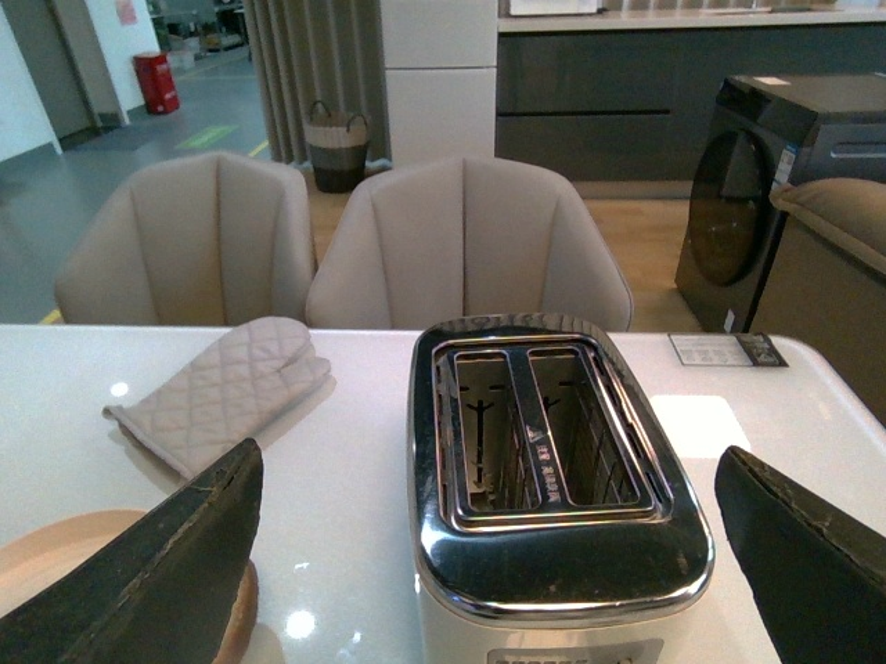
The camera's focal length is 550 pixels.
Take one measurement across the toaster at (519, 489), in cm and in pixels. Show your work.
Real size ≈ 15.2 cm
Edges: (407, 489), (694, 489)
Size in pixels = 694 - 407 = 287 px
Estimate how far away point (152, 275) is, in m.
0.98
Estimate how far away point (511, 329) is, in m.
0.42
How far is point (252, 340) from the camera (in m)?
0.70
